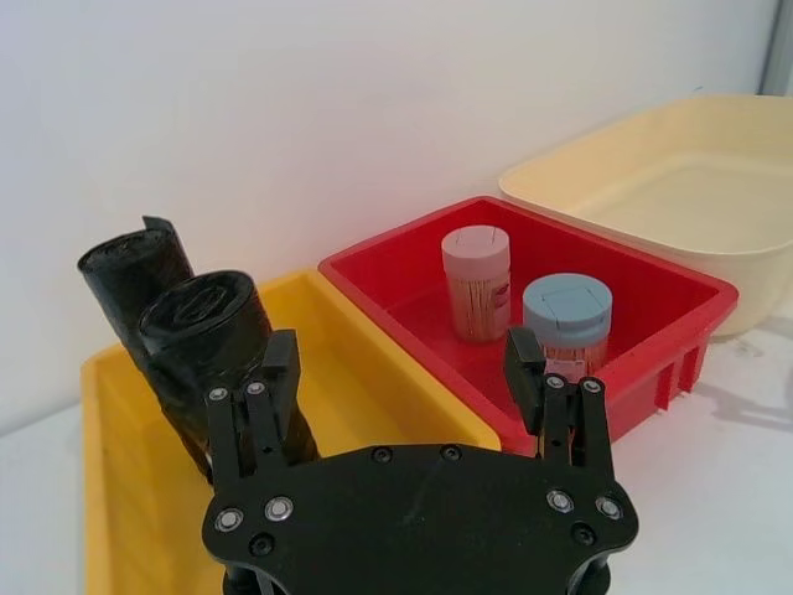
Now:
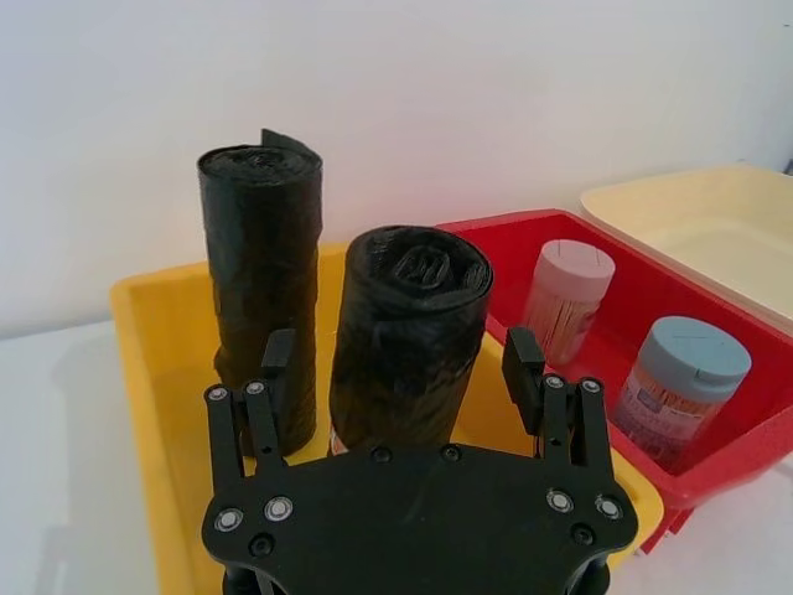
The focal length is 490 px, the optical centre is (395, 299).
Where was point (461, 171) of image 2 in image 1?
[374, 187]
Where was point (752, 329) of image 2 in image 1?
[645, 266]
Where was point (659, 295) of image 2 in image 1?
[570, 254]
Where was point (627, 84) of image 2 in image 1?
[518, 63]
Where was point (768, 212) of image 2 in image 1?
[717, 138]
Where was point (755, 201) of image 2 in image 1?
[701, 130]
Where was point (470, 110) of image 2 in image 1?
[361, 133]
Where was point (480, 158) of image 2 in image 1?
[388, 171]
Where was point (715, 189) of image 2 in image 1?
[655, 130]
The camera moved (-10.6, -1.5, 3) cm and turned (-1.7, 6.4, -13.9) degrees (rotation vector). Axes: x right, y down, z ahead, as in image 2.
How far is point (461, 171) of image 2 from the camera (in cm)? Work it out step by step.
In image 1: (374, 187)
Lens distortion: small
With the camera's turn undone = (374, 187) rotated by (1.7, -6.4, 13.9) degrees = (349, 162)
Shift in x = 349 - 461 = -112 px
Pixels from centre = 349 - 395 = -46 px
Depth = (focal length * move right - pixels from centre * move ahead) / shift = (490 * (-10.6) - (-46) * 3) / (-112) = (-5194 - (-138)) / (-112) = -5056 / (-112) = 45.1 cm
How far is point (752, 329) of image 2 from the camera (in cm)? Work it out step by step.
In image 1: (645, 266)
Lens distortion: small
With the camera's turn undone = (645, 266) rotated by (1.7, -6.4, 13.9) degrees = (582, 305)
Shift in x = 582 - 752 = -170 px
Pixels from centre = 582 - 395 = 187 px
Depth = (focal length * move right - pixels from centre * move ahead) / shift = (490 * (-10.6) - 187 * 3) / (-170) = (-5194 - 561) / (-170) = -5755 / (-170) = 33.9 cm
